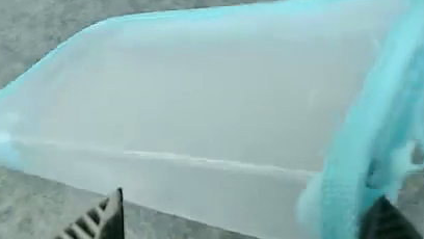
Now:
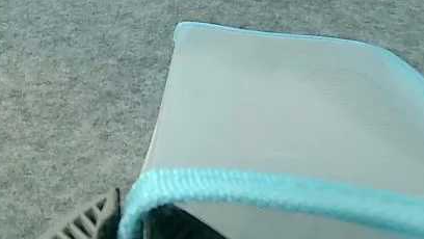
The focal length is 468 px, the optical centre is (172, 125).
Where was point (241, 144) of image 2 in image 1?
[148, 114]
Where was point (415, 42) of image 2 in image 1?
out of view
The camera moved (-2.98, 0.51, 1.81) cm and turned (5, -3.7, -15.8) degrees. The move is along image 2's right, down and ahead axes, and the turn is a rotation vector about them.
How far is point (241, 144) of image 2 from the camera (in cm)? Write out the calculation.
Match in image 1: (148, 114)
Lens distortion: small
Corrected for the turn = (148, 114) rotated by (-5, 3.7, 15.8) degrees = (176, 152)
Disparity in x = 176 - 241 = -65 px
Pixels from centre = 176 - 172 = 4 px
Depth = (focal length * move right - pixels from centre * move ahead) / disparity = (468 * (-2.98) - 4 * 1.81) / (-65) = (-1394.64 - 7.24) / (-65) = -1401.88 / (-65) = 21.6 cm
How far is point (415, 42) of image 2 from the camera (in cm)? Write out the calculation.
Match in image 1: out of view, so can't triangulate
Estimated depth ≈ 27.9 cm
